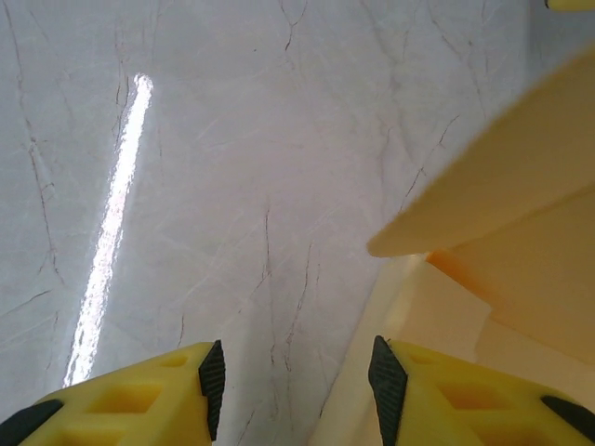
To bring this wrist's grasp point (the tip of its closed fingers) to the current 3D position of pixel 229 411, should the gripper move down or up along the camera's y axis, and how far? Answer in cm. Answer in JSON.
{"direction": "down", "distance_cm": 3.3}

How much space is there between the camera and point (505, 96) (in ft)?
0.520

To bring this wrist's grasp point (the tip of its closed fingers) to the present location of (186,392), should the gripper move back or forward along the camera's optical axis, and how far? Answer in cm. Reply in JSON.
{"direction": "back", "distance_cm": 2.6}

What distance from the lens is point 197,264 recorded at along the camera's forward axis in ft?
0.453

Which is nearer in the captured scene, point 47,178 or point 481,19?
point 47,178

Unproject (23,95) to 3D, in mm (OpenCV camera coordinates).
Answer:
(-105, -50, 141)

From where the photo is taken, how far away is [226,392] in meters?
0.133

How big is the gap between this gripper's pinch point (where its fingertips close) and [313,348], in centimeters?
4.7

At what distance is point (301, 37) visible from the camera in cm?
15.4

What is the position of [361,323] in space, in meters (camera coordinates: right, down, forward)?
(0.026, 0.038, 0.140)

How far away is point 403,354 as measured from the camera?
0.262 ft

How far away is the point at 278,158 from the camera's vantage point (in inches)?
5.76

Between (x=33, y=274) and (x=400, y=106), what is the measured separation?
15.7cm

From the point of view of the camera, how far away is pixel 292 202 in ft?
0.473

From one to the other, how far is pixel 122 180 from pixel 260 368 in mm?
89

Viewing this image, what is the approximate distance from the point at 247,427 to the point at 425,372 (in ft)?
0.282

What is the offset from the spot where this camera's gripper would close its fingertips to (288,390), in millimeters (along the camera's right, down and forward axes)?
(-3, 27, 42)

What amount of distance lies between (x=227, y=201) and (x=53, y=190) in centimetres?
6.6

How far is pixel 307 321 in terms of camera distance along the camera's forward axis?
139 mm

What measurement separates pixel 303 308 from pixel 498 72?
0.133 meters

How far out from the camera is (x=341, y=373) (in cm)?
13.7

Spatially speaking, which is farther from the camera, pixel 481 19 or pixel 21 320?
pixel 481 19

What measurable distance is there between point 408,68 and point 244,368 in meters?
0.140

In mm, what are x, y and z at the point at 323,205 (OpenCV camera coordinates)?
(12, -7, 145)
